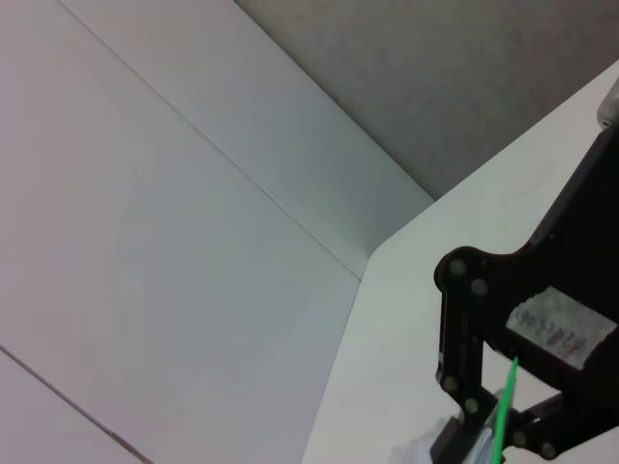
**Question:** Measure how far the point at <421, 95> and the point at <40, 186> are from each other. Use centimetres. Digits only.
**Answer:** 61

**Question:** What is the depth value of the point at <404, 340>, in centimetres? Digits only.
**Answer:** 56

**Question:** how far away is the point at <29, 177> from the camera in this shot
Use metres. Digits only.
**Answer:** 0.54

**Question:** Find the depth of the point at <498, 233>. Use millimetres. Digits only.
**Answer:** 566

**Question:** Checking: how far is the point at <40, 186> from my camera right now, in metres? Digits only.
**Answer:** 0.55

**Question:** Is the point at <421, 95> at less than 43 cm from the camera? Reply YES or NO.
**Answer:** NO

